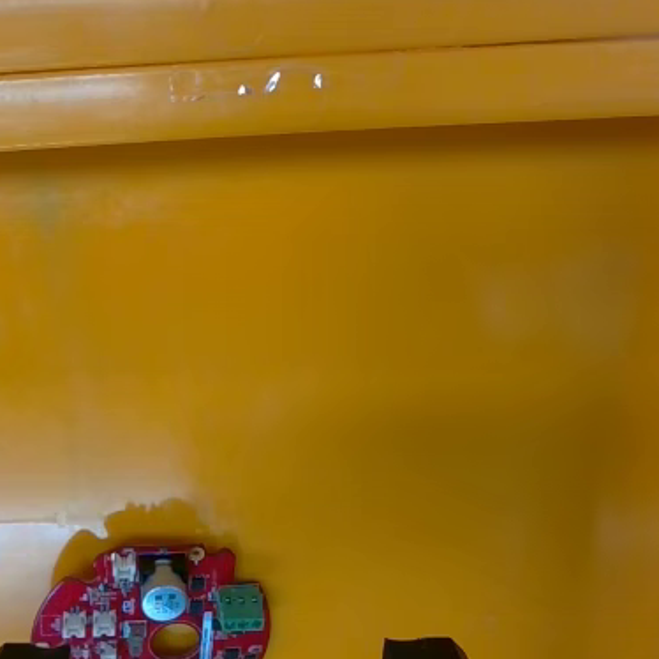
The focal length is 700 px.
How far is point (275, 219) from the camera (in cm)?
21.4
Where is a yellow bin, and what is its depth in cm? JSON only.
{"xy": [420, 295], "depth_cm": 22.3}
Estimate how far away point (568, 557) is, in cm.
26.2
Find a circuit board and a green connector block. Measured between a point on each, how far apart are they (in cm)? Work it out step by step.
Circuit board: pixel (118, 631), depth ≈ 25.8 cm
Green connector block: pixel (242, 608), depth ≈ 25.8 cm
Gap across the image ≈ 4.7 cm
Depth gap = 25.8 − 25.8 = 0.0 cm
Straight-line distance = √(gap across the image² + depth gap²) = √(4.7² + 0.0²) = 4.7 cm
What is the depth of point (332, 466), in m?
0.246
